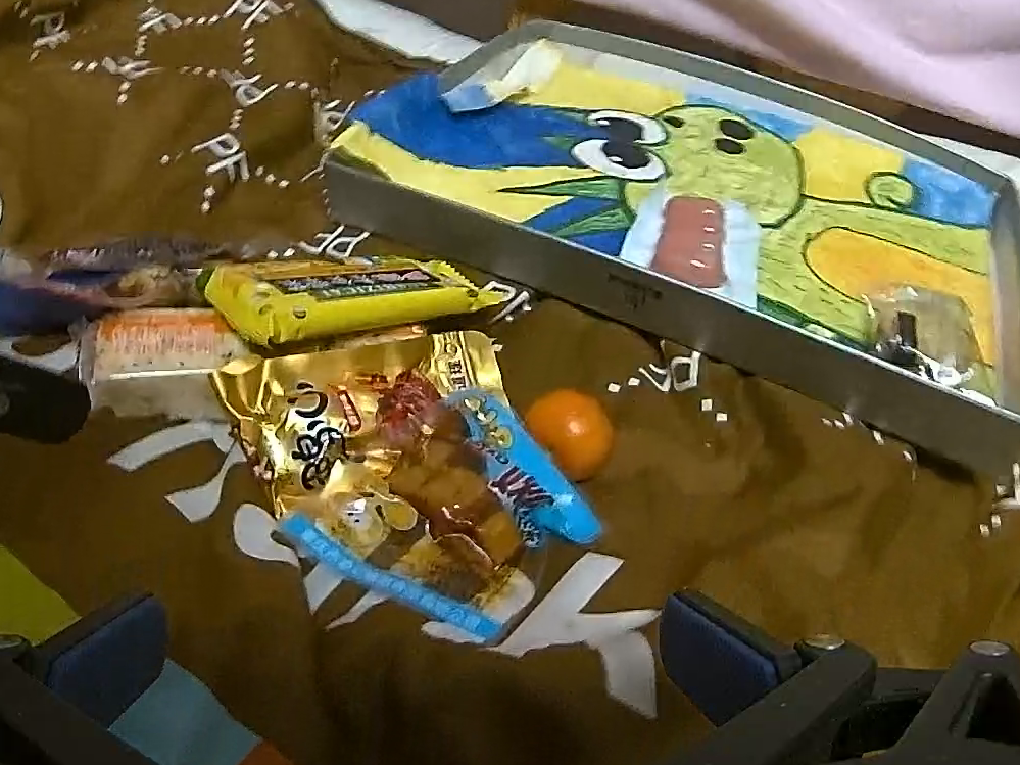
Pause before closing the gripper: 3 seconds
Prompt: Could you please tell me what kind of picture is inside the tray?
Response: It is a painted cartoon face with big eyes and an open mouth.

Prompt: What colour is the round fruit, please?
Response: The round fruit is orange.

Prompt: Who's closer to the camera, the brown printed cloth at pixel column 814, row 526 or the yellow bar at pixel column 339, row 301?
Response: brown printed cloth

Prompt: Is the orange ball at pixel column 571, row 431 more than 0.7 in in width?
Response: Yes

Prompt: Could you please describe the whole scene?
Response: Several wrapped snack-like packets and a round orange fruit lie on a brown printed cloth. Behind them is a grey tray with a colourful cartoon painting inside and a small clear packet resting in it. Dark gripper fingers are visible along the bottom of the photo.

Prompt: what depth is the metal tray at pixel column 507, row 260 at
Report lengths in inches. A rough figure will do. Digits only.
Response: 13

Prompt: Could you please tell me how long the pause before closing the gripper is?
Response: 3 seconds

